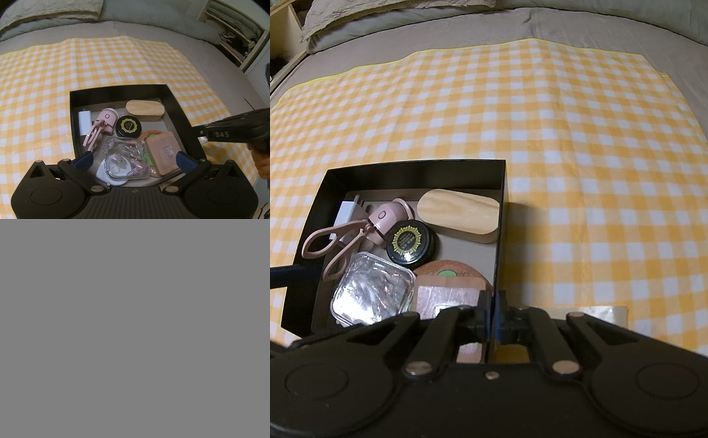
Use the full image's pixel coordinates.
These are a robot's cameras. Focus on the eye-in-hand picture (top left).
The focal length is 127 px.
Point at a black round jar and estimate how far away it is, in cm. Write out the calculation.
Position in the image: (129, 125)
Edge pixels: (116, 125), (141, 127)
Size in the image = sqrt((141 - 116)^2 + (127 - 125)^2) = 25 px
Physical size ≈ 4.9 cm
Depth = focal length * physical size / size in the image = 127 * 4.9 / 25 = 24.9 cm
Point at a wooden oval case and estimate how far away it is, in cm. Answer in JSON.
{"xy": [144, 108], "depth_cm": 26.1}
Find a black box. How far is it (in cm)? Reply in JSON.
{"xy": [175, 104], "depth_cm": 24.3}
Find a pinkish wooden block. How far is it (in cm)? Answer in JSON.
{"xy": [164, 149], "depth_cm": 22.2}
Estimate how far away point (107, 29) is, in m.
0.527
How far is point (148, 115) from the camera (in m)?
0.256
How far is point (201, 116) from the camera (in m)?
0.340
